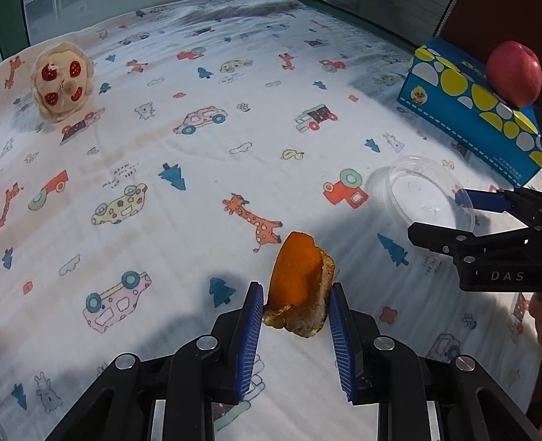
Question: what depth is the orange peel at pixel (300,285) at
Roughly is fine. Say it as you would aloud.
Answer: Twelve centimetres

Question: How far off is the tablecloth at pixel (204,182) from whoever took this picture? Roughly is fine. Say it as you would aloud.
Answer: Twenty-one centimetres

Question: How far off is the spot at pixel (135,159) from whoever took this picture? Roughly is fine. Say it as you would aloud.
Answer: Twenty-one centimetres

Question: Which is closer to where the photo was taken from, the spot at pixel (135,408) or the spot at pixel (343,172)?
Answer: The spot at pixel (135,408)

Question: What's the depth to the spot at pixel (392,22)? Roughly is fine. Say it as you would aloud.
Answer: Eighty centimetres

